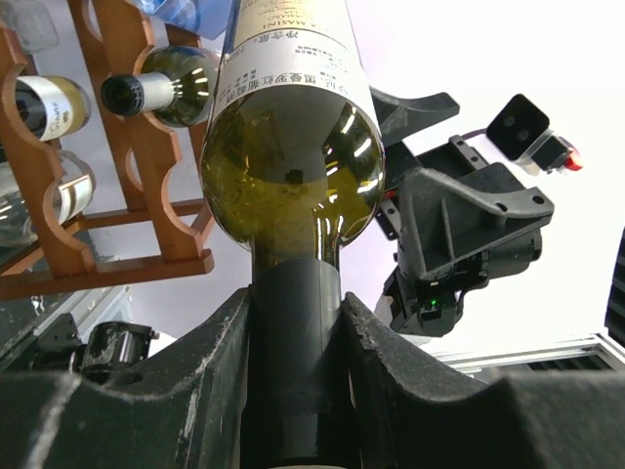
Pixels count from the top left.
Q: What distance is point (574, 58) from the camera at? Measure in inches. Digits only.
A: 26.1
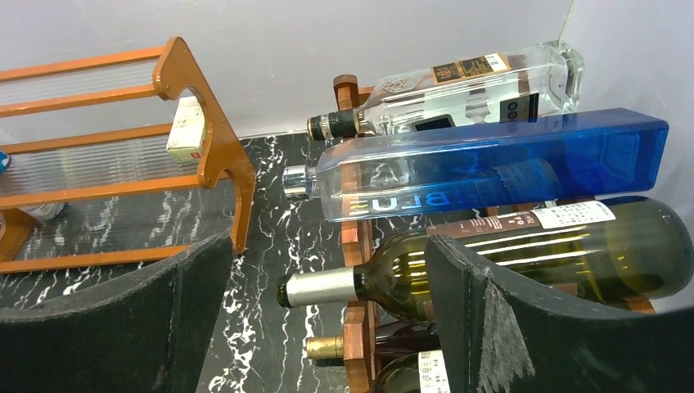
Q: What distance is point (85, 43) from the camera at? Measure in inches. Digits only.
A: 25.4
